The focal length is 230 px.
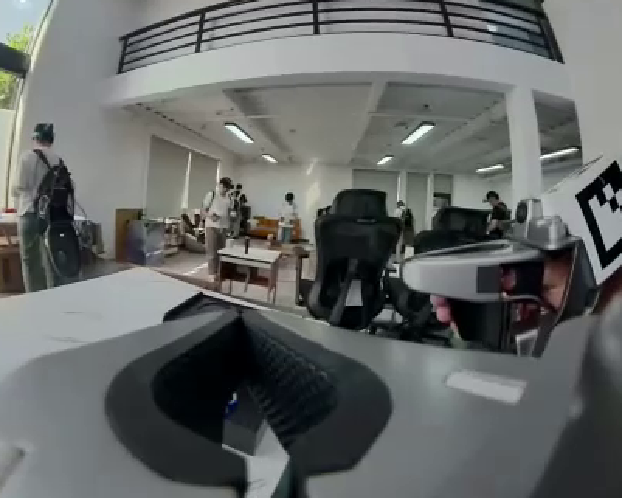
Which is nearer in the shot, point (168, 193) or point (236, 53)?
point (236, 53)

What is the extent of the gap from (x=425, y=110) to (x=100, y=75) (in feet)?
16.658

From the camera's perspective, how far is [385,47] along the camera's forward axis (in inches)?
72.50

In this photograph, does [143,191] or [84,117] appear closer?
[84,117]

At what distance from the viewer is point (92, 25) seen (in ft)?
4.500

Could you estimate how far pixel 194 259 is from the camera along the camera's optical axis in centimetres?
433.0

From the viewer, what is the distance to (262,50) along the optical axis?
6.223 ft

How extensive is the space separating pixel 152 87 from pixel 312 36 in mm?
2100

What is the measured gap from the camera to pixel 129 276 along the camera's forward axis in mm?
675

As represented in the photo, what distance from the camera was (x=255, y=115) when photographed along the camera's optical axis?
3.321 metres

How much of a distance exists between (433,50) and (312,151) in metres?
3.429

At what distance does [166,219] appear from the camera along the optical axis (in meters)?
4.456

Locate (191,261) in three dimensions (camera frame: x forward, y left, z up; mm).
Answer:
(4237, 2307, -317)

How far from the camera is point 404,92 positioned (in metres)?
2.715

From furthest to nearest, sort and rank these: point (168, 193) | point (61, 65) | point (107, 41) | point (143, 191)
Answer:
point (168, 193) > point (143, 191) > point (107, 41) > point (61, 65)

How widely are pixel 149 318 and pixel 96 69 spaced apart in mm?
3996

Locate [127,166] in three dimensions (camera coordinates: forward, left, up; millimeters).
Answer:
(3001, 3081, 1327)

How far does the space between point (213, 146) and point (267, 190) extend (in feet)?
6.137

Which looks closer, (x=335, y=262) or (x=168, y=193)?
(x=335, y=262)

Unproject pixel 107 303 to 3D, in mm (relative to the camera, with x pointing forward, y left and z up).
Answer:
(482, 524, -177)

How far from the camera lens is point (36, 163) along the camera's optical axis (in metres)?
0.852

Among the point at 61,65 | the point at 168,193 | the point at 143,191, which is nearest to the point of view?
the point at 61,65

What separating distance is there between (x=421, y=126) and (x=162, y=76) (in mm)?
3741
